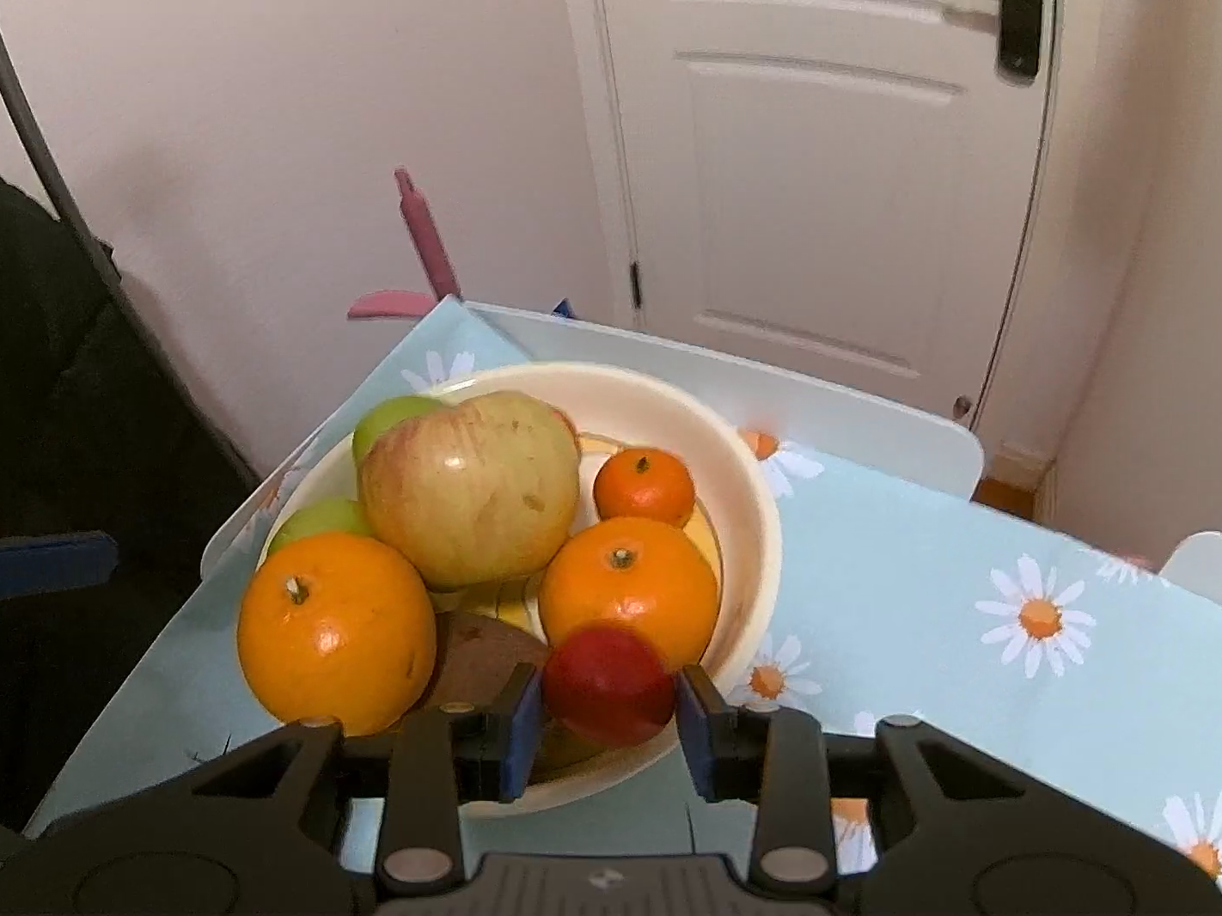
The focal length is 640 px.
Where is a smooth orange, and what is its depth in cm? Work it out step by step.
Position in the image: (639, 481)
Edge pixels: (594, 479), (694, 491)
Size in pixels = √((694 - 594)² + (491 - 479)²) = 101 px
Real size ≈ 3.8 cm
Distance = focal length · real size / size in pixels = 640 · 3.8 / 101 = 24.1 cm
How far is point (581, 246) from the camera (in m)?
1.203
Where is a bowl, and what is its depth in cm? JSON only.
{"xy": [616, 408], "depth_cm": 27.5}
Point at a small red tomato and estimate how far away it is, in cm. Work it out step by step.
Position in the image: (606, 683)
Edge pixels: (563, 642), (655, 734)
Size in pixels = √((655 - 563)² + (734 - 642)²) = 130 px
Real size ≈ 2.9 cm
Distance = focal length · real size / size in pixels = 640 · 2.9 / 130 = 14.3 cm
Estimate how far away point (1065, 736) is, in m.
0.178
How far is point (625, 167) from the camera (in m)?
1.111
